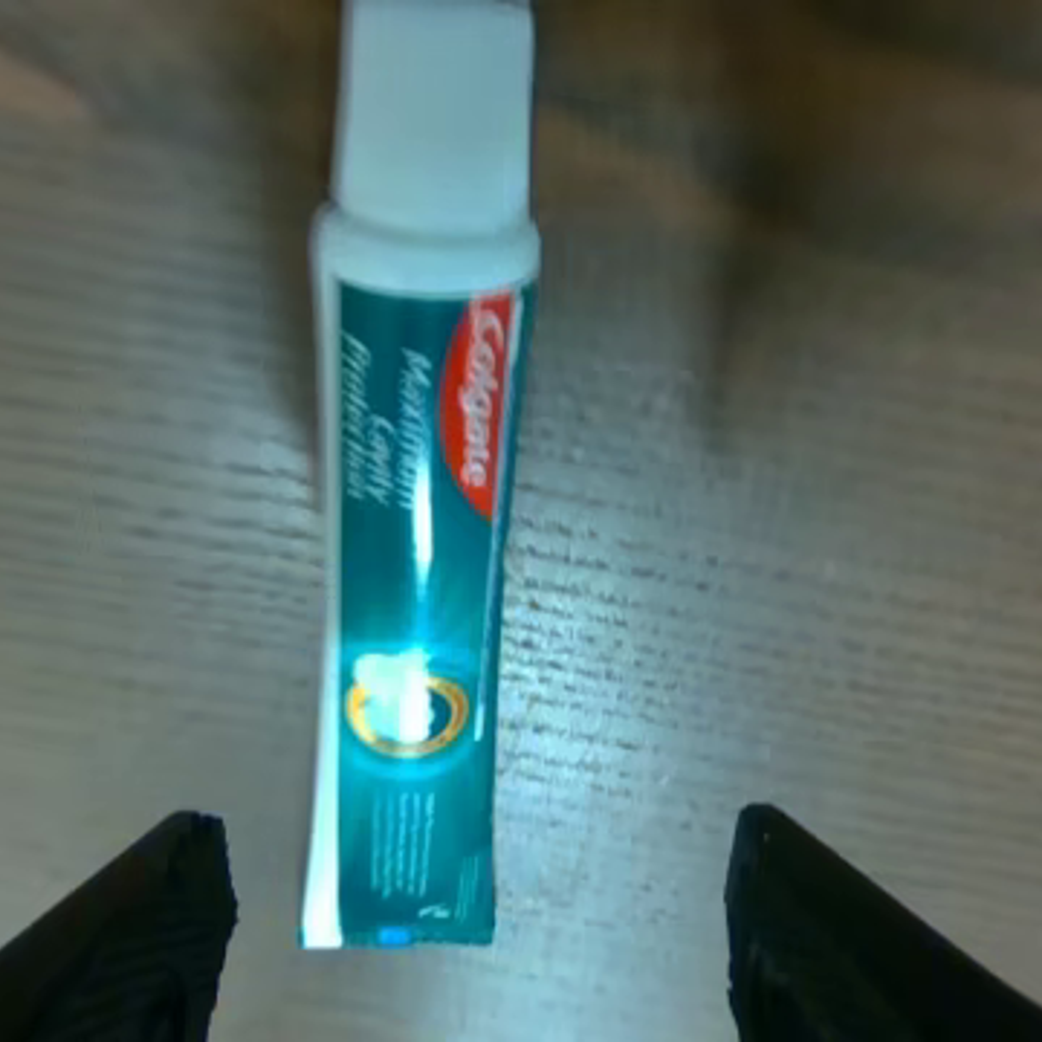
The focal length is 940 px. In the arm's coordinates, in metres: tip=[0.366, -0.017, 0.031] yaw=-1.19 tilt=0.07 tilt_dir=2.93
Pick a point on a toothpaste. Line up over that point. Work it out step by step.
Toothpaste: pixel (421, 583)
Going straight down, the gripper lands at: (451, 705)
Error right in the image ≈ -0.004 m
Error up in the image ≈ 0.019 m
Image right, in the arm's axes = (cos(yaw), sin(yaw)) = (cos(-1.19), sin(-1.19)) = (0.372, -0.928)
Image up, in the arm's axes = (-sin(yaw), cos(yaw)) = (0.928, 0.372)
Move = error right × image right + error up × image up = -0.004 × (0.372, -0.928) + 0.019 × (0.928, 0.372) = (0.016, 0.011) m
Goal = tip + move = (0.366, -0.017) + (0.016, 0.011) = (0.382, -0.006) m
Length of the move = √(0.016² + 0.011²) = 0.019 m
Lined up before the move (within 0.02 m)? 0.019 < 0.02, so yes
